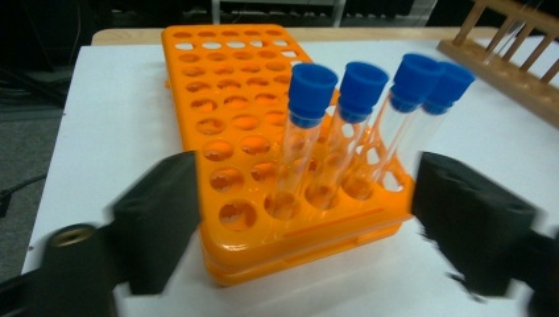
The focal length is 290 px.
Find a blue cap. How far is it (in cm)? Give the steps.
Location: (365, 78)
Opposite edges: (345, 119), (370, 65)
Size in the image = √((370 − 345)² + (119 − 65)²) = 60 px
Real size ≈ 2.2 cm
Depth = focal length × real size / size in the image = 290 × 2.2 / 60 = 10.6 cm
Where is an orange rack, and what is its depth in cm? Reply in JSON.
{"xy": [230, 61], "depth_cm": 24.1}
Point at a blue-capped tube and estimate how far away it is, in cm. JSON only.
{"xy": [313, 78], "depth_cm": 9.9}
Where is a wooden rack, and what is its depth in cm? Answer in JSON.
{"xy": [529, 89], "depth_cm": 36.3}
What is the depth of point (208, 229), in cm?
13.1
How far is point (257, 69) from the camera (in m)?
0.242
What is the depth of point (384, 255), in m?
0.186
